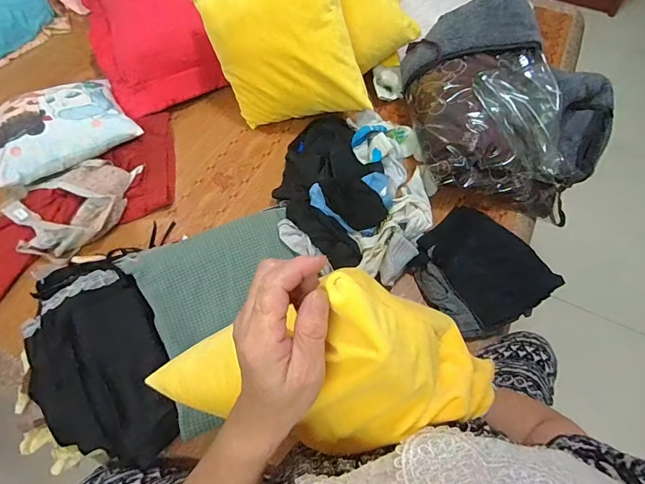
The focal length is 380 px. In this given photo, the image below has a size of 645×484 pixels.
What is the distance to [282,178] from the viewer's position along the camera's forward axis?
2.992ft

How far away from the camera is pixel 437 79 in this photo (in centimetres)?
84.6

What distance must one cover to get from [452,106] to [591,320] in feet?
3.401

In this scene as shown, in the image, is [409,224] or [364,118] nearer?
[409,224]

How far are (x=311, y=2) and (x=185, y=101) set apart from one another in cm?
44.5

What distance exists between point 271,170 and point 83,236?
42.0 centimetres

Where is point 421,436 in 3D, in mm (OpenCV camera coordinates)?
(82, 158, 313)

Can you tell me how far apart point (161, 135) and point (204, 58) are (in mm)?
251

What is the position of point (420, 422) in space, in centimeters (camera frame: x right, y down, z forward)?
(8.5, 15.5, 33.2)

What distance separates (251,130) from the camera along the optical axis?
1.007 metres

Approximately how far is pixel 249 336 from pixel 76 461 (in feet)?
1.895

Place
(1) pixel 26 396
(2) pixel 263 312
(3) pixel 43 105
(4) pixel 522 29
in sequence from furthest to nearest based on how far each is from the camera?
(3) pixel 43 105 → (4) pixel 522 29 → (1) pixel 26 396 → (2) pixel 263 312

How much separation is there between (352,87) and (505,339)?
25.29 inches

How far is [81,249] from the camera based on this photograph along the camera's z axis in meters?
0.830

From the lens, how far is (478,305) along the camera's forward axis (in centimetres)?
72.6

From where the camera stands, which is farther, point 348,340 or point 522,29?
point 522,29

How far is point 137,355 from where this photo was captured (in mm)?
657

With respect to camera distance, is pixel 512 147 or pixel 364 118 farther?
pixel 364 118

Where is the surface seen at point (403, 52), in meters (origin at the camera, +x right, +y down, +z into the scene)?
(0.232, -0.538, 1.042)

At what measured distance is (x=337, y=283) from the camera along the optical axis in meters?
0.262

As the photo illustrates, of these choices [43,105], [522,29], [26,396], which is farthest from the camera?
[43,105]

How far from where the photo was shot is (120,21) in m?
1.009

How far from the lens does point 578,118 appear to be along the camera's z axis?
0.810 metres
